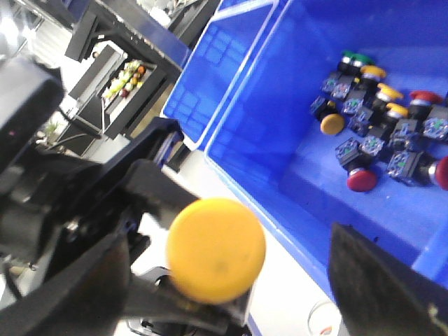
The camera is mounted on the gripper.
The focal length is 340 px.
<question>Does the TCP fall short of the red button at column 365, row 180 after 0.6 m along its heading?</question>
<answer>no</answer>
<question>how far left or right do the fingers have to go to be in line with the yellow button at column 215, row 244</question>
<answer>left: 0.006 m</answer>
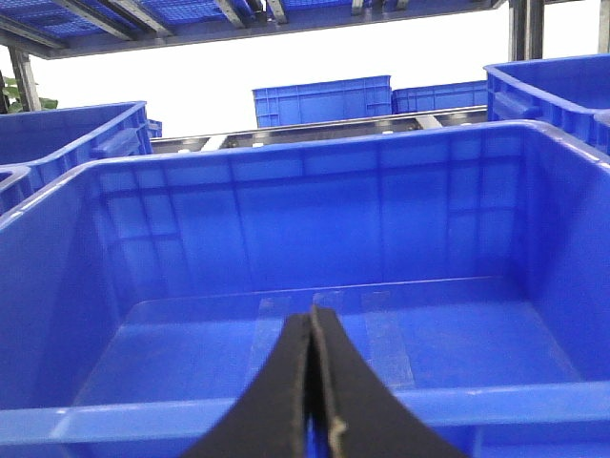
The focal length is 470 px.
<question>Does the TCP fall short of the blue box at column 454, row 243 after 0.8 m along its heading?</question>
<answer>no</answer>
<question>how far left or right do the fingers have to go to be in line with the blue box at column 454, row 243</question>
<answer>right: 0.145 m</answer>
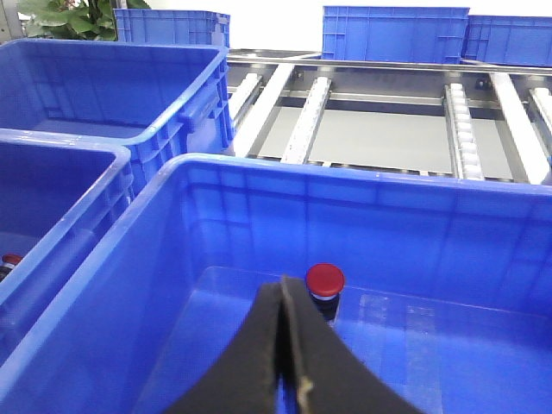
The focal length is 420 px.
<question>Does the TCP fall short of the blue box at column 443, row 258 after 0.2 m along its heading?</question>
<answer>yes</answer>
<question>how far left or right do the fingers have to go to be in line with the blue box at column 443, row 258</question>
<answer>right: 0.169 m</answer>
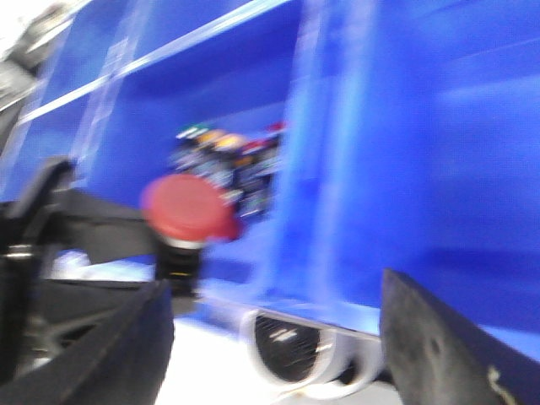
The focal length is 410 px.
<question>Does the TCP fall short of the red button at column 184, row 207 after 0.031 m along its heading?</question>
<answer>yes</answer>
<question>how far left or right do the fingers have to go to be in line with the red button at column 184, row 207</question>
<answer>left: 0.040 m</answer>
